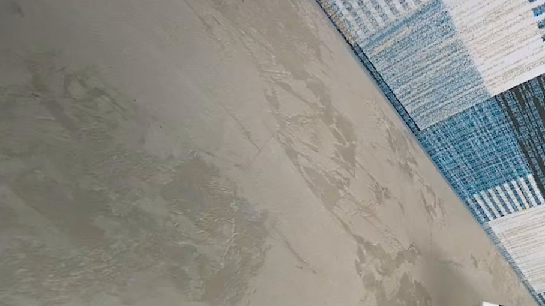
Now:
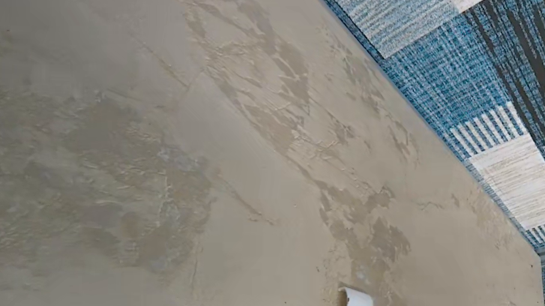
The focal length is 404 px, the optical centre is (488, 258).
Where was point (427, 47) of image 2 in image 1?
[460, 123]
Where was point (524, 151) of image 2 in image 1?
[541, 219]
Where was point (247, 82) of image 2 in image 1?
[307, 147]
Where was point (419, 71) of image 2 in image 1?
[450, 142]
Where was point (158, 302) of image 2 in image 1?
out of view
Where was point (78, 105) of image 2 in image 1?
[175, 162]
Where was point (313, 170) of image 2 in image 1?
[353, 225]
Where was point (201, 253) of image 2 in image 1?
[254, 294]
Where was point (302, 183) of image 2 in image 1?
[343, 237]
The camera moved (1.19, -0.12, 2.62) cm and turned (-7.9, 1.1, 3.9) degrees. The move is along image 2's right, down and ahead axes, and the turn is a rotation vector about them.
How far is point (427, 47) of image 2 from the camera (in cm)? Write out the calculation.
In image 1: (460, 123)
Lens distortion: small, but non-square pixels can throw off triangulation
Estimated depth ≈ 50.4 cm
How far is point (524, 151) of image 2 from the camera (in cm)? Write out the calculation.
In image 1: (541, 219)
Lens distortion: small, but non-square pixels can throw off triangulation
Estimated depth ≈ 67.5 cm
